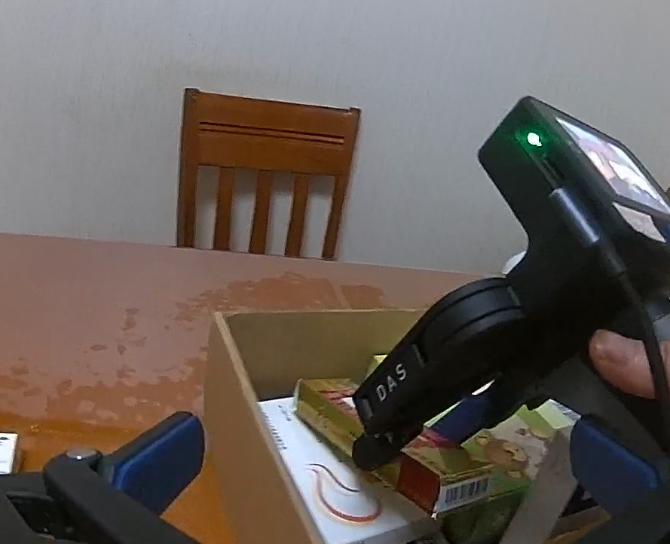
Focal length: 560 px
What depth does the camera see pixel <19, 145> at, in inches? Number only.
43.1
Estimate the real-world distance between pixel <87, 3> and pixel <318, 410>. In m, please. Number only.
1.070
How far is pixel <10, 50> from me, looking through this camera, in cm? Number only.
100.6
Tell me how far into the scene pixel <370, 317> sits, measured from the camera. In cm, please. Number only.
38.6
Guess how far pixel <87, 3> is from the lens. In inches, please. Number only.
39.7
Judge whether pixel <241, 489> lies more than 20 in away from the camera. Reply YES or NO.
NO
